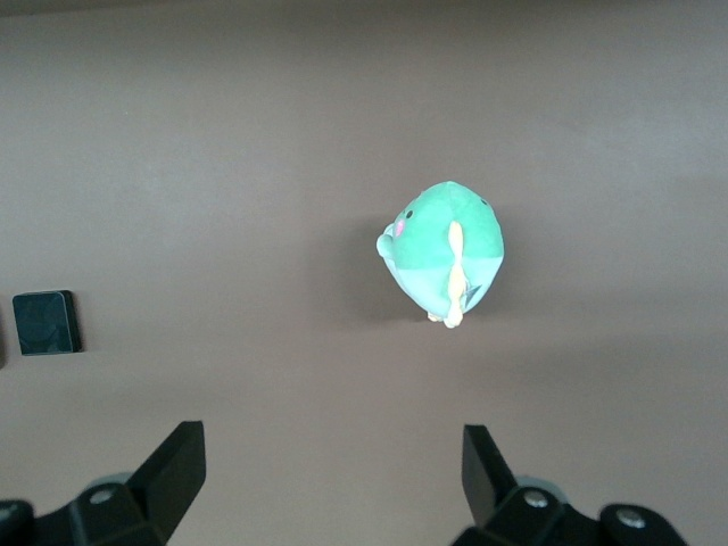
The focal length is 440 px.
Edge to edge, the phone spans 7.7cm.
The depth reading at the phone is 58.0cm.
